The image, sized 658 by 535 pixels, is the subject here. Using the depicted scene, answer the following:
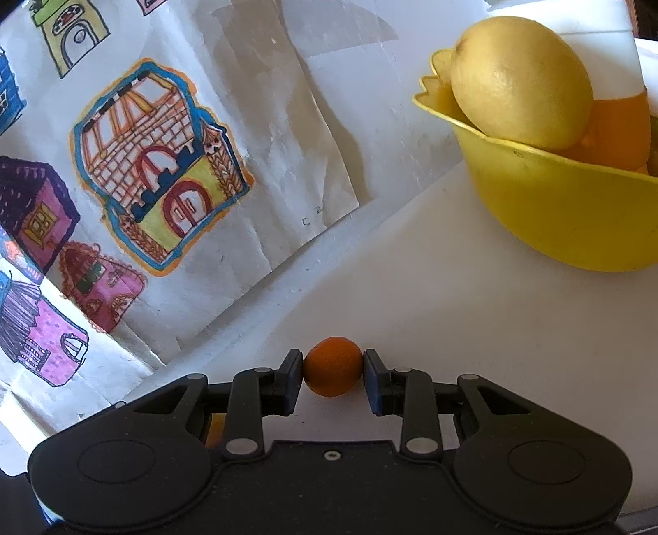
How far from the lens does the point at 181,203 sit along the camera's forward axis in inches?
5.78

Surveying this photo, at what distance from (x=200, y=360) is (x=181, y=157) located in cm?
14.2

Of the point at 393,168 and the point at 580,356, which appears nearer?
the point at 580,356

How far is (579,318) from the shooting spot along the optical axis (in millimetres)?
129

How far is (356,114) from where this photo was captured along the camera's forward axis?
0.18 meters

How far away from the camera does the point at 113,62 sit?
8.9 cm

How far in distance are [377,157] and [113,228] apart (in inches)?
6.90

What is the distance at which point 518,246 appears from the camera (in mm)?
170

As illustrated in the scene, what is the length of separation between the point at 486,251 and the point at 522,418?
142 mm

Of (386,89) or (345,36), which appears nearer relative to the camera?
(345,36)

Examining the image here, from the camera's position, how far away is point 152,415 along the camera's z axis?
0.06 m

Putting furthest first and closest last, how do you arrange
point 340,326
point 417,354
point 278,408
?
point 340,326, point 417,354, point 278,408

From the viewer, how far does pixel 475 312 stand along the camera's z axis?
16.1 centimetres

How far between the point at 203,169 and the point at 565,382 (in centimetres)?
21.6

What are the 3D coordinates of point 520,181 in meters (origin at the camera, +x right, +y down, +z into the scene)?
(0.082, -0.045, 0.111)

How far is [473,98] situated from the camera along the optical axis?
0.281 feet

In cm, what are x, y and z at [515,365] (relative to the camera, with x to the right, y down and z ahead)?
(9.4, 4.2, 13.4)

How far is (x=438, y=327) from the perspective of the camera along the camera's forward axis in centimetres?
16.5

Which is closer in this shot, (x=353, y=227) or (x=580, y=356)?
(x=580, y=356)

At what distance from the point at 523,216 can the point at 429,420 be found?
121mm

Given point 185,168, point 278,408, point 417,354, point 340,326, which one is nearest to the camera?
point 278,408

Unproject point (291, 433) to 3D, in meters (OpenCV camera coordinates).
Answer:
(-0.023, 0.085, 0.161)

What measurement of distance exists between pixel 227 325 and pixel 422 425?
0.17 m
